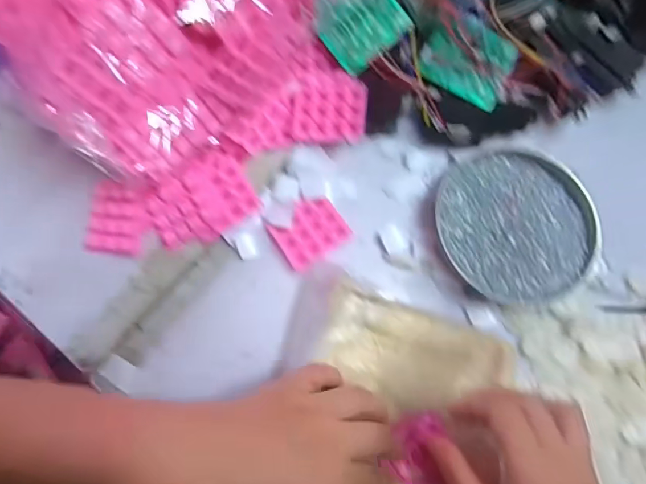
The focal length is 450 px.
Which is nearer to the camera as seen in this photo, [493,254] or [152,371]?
[152,371]

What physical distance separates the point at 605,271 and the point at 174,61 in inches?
15.79

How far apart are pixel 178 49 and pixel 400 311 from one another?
25.7 centimetres

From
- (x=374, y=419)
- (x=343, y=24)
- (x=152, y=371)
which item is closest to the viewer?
(x=374, y=419)

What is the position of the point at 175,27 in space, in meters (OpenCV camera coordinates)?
(-0.102, -0.149, 0.293)

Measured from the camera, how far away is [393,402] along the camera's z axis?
0.356m

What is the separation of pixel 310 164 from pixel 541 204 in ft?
0.668

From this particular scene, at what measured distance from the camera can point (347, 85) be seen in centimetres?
39.7

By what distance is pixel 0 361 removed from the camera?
806 millimetres

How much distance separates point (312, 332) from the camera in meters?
0.355

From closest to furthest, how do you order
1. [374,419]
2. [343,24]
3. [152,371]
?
[374,419], [152,371], [343,24]

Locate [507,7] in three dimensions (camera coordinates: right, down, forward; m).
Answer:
(0.159, -0.208, 0.419)

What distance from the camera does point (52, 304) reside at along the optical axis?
1.114 feet

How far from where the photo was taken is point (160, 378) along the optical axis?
34.2 centimetres

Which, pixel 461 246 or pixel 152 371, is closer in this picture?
pixel 152 371

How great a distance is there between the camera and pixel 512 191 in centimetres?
42.2

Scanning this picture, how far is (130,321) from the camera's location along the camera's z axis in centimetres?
34.4

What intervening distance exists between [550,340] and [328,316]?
0.632 ft

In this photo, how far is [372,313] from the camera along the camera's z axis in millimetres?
360

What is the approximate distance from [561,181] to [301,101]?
238 mm

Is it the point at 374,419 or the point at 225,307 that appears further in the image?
the point at 225,307

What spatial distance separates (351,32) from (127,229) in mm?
257

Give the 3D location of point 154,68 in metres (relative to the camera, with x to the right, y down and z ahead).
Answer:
(-0.118, -0.121, 0.294)
